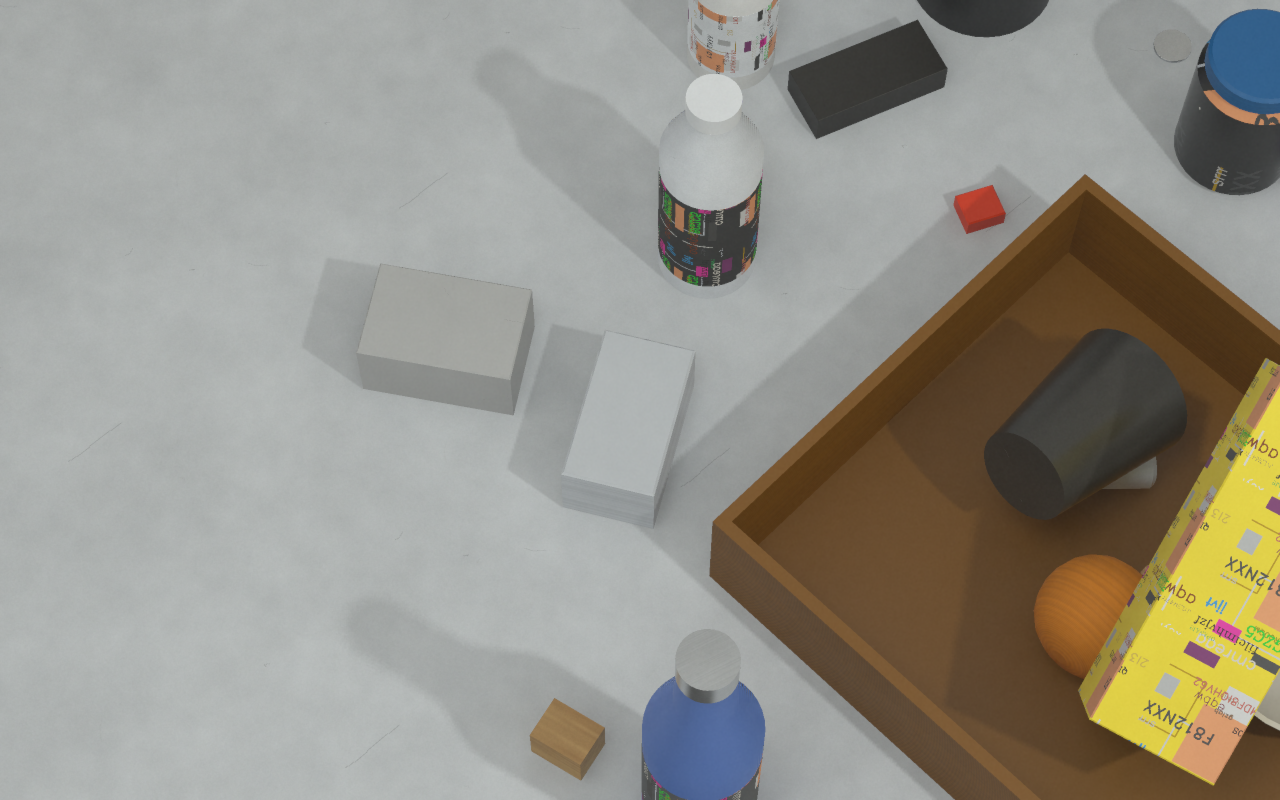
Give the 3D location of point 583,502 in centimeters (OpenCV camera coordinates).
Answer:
(-3.1, 5.7, 153.7)

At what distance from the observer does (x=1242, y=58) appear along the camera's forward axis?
61.39 inches

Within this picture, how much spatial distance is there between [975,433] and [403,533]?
32.6cm

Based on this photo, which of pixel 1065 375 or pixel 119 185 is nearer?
pixel 1065 375

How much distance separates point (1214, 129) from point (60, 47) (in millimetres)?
689

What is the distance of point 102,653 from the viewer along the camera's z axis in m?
1.514

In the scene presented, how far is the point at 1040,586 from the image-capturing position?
152.8 centimetres

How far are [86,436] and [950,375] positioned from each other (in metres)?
0.491

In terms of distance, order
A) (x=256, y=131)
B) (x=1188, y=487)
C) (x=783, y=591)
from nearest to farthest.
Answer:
(x=783, y=591)
(x=1188, y=487)
(x=256, y=131)

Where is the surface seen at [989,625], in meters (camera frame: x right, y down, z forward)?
(0.191, 0.123, 1.518)

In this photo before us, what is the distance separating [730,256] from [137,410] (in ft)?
1.140

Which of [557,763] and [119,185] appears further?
[119,185]

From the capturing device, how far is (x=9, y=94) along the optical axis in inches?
65.78

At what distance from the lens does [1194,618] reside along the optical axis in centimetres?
136.6

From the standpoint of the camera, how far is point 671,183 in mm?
1512

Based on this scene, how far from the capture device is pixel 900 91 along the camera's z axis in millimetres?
1653

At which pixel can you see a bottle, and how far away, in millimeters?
(703, 727), 1303 millimeters

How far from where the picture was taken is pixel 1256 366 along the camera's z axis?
5.076 ft
